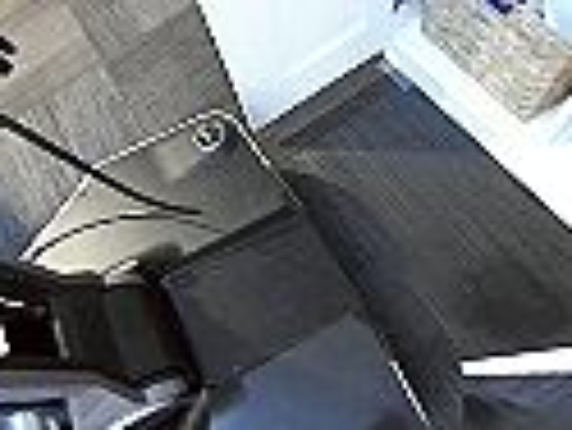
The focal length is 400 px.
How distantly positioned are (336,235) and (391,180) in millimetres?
177

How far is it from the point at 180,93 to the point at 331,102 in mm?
407

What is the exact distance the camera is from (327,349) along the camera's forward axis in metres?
0.545

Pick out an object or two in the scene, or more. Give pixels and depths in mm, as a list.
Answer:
- basket [510,52]: 722 mm

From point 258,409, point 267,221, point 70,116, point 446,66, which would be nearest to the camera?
point 258,409

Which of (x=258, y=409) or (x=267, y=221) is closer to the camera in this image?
(x=258, y=409)

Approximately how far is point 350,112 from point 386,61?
6.65 inches

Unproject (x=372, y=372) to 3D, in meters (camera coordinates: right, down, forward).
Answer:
(0.115, 0.209, 0.529)

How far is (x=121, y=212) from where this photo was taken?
64.6cm

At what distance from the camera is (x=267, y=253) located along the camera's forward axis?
2.120ft

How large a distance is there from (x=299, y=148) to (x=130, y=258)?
0.509m

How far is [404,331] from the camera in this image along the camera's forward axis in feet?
2.605

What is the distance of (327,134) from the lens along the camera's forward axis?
974 millimetres

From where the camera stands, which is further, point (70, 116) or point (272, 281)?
point (70, 116)

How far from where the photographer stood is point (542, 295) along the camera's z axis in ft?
2.543

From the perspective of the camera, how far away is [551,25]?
2.550 feet

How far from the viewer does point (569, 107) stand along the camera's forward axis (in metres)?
0.668

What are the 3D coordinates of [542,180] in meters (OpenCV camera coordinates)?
(0.506, -0.068, 0.804)
